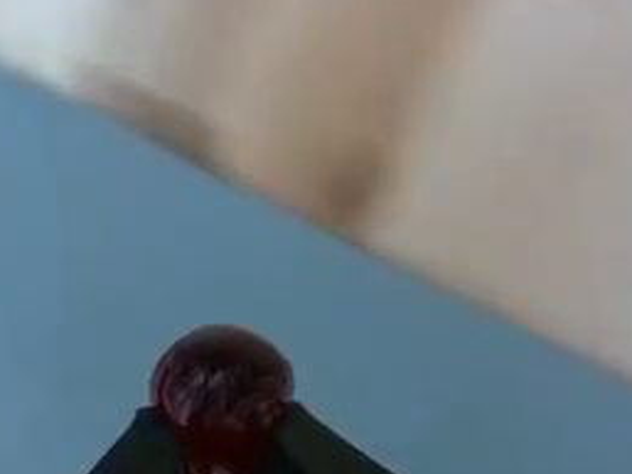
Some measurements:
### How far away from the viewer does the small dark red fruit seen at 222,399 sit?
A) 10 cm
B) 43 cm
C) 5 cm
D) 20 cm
A) 10 cm

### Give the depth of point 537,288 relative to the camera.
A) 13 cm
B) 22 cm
B) 22 cm

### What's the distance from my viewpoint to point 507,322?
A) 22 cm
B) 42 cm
A) 22 cm

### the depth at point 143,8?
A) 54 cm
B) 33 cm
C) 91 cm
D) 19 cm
D) 19 cm

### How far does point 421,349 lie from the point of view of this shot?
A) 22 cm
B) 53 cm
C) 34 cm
A) 22 cm

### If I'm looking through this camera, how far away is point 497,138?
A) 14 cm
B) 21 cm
B) 21 cm

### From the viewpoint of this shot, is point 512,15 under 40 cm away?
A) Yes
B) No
A) Yes

